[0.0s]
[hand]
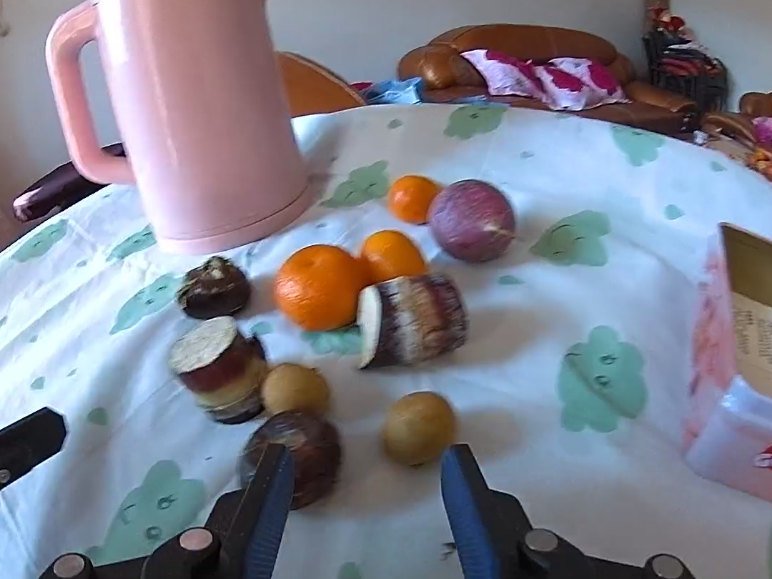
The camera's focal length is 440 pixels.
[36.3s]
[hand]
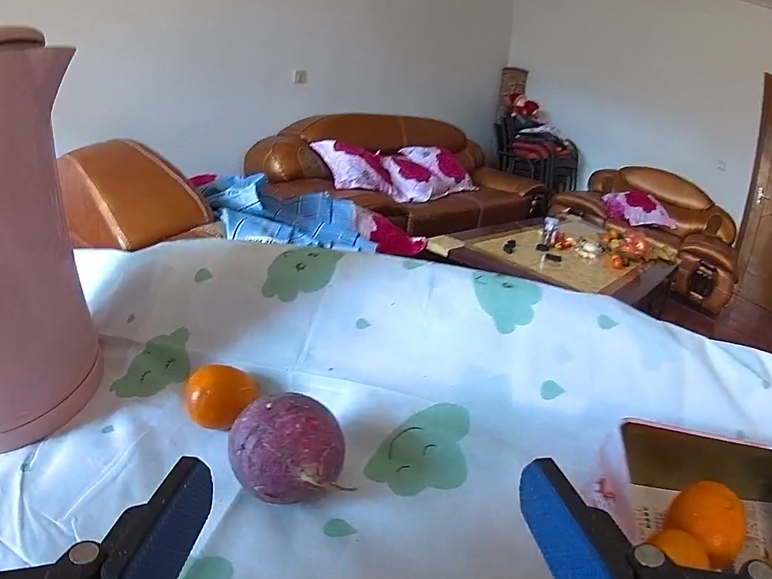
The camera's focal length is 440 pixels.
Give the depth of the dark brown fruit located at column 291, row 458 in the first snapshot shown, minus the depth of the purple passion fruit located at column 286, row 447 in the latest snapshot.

-0.057 m

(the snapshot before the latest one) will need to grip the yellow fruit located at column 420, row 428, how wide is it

0.027 m

